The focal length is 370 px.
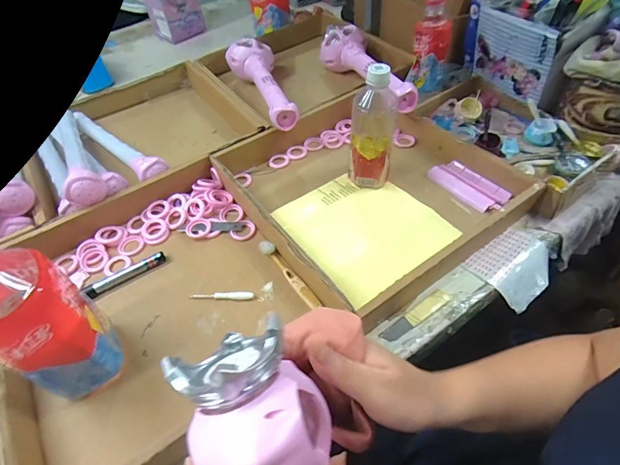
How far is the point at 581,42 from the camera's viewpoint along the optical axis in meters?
0.60

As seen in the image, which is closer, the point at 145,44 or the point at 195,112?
the point at 195,112

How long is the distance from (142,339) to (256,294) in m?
0.15

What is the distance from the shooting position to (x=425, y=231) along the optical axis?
1.797 feet

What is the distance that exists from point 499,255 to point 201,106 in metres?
0.65

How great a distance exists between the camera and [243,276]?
1.666 ft

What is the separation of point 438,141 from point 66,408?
647 mm

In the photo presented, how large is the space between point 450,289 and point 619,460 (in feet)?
0.90

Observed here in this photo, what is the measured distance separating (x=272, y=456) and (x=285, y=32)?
3.138ft

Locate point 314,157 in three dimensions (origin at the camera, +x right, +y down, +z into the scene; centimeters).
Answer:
(0.8, -13.6, 67.3)

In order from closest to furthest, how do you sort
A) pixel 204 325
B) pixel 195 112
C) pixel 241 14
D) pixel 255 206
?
pixel 204 325, pixel 255 206, pixel 195 112, pixel 241 14

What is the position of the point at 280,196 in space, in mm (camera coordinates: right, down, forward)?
(-48, -60, 611)

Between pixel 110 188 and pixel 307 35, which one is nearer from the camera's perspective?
pixel 110 188

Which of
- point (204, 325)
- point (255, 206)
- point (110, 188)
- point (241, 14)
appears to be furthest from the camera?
point (241, 14)

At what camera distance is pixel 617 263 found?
80.4cm

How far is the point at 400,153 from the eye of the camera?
66.6cm

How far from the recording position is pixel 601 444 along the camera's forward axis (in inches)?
8.80

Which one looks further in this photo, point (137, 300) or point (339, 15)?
point (339, 15)

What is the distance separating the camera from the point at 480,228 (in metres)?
0.48

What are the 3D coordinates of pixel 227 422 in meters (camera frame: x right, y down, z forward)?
(-0.046, 0.105, 0.206)

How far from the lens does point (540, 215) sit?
1.813ft

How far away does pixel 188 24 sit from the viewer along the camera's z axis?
1.00 metres

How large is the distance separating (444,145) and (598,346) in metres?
0.39
